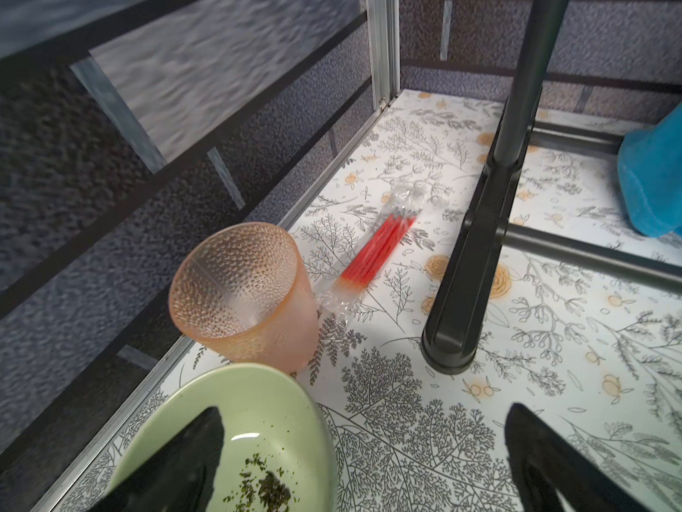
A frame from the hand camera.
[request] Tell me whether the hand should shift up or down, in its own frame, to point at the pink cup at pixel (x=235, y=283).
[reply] down
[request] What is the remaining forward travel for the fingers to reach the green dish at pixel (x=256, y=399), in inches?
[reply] 2.5 in
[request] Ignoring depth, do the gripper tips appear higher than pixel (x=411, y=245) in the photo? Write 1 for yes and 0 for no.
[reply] 0
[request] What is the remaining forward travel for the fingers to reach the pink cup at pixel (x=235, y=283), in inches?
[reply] 4.6 in
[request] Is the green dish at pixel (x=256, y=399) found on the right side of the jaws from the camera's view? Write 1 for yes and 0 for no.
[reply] 0
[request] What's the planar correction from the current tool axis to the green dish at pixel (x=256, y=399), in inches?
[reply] left 2.6 in, then down 2.9 in
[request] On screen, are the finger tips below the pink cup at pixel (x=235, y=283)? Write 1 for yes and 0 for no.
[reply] 1
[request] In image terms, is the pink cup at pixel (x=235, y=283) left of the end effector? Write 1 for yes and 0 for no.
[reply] 1
